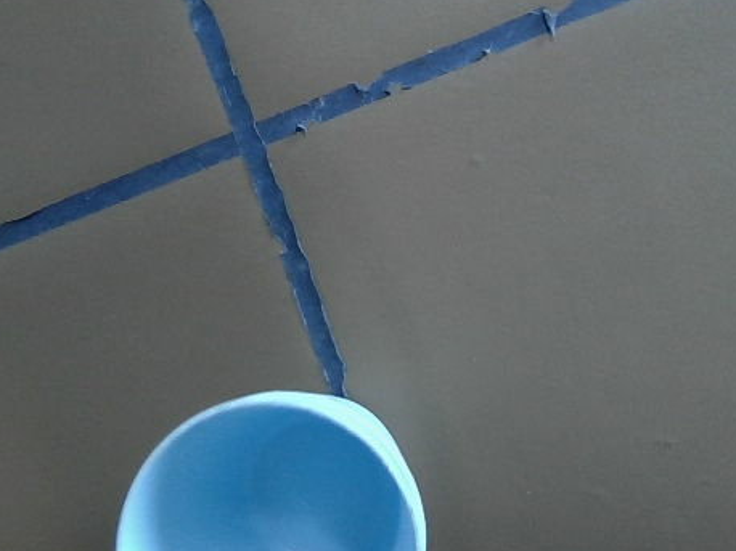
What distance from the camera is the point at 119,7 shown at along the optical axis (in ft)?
0.971

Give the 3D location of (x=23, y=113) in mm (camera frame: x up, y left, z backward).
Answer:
(66, 139, -298)

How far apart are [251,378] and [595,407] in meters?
0.130

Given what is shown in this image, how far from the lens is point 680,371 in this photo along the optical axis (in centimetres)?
27.7

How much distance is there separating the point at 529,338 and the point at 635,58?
114 millimetres

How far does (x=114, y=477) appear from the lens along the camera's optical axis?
0.291 meters

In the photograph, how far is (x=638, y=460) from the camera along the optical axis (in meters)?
0.277

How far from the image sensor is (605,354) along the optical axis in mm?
279

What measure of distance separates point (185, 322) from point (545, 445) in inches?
5.72

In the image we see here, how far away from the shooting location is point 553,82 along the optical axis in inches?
11.16

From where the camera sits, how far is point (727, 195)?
0.911ft

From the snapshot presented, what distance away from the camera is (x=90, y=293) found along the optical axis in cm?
29.3

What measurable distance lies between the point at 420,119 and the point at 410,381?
0.101 meters

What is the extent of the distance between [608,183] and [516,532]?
13.5 cm

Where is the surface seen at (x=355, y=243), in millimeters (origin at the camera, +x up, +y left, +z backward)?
(12, 5, -287)

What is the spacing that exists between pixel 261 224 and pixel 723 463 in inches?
7.66

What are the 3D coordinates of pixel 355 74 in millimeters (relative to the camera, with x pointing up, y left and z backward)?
(79, 5, -289)

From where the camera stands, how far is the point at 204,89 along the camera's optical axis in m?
0.292
